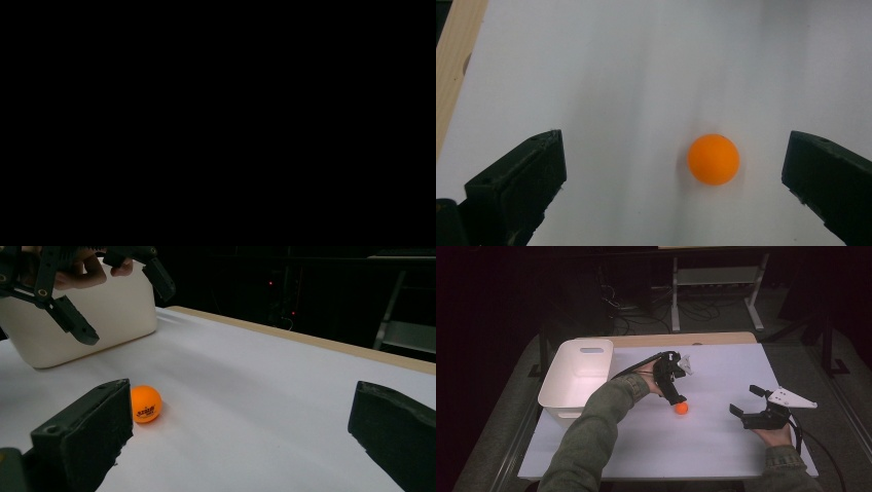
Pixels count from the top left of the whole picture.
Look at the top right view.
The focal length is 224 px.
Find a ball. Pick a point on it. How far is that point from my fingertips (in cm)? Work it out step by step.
Where the fingertips would meet: pixel (673, 138), depth ≈ 11.4 cm
Ball: pixel (714, 158), depth ≈ 16.2 cm
Ahead = object depth − fingertip depth = 16.2 − 11.4 = 4.8 cm
Right of the fingertips ≈ 3.4 cm
Down from the fingertips ≈ 1.8 cm
Distance = √(ahead² + right² + down²) = √(4.8² + 3.4² + 1.8²) = 6.2 cm
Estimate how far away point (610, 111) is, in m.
0.228
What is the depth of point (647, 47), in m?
0.235
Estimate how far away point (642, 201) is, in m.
0.203
